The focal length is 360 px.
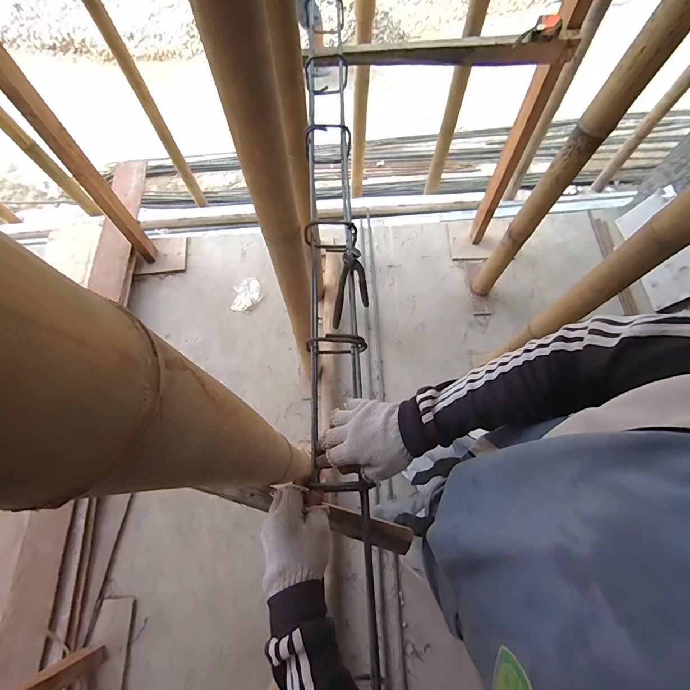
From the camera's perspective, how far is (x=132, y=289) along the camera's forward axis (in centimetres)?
186.2

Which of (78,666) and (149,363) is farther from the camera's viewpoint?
(78,666)

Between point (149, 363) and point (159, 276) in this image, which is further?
point (159, 276)

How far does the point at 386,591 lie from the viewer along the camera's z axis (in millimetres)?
1387

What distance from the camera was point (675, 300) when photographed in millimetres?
1803

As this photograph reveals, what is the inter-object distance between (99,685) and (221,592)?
1.808ft

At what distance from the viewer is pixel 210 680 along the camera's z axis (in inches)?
53.37

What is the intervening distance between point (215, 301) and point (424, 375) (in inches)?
43.73

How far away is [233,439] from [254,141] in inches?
16.26

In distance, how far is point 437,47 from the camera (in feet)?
3.220

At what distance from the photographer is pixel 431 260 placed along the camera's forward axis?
6.174 ft

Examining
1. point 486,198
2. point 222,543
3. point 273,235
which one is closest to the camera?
point 273,235

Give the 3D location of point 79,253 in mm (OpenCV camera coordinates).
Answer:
(-1318, -456, 1795)

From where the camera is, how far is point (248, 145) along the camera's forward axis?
0.488 metres

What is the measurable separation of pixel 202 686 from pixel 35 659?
74.2 centimetres

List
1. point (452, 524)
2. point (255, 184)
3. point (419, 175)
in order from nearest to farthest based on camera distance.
point (452, 524) < point (255, 184) < point (419, 175)

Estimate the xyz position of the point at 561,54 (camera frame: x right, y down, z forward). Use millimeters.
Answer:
(606, -814, 1011)

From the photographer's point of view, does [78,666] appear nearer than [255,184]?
No

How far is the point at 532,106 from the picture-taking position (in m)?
1.191

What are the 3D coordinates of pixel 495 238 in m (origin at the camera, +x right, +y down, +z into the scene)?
(0.799, -0.566, 1.921)

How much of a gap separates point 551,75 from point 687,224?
72.4 cm

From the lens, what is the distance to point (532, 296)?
5.988 feet

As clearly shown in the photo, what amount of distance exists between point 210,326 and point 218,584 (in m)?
1.121
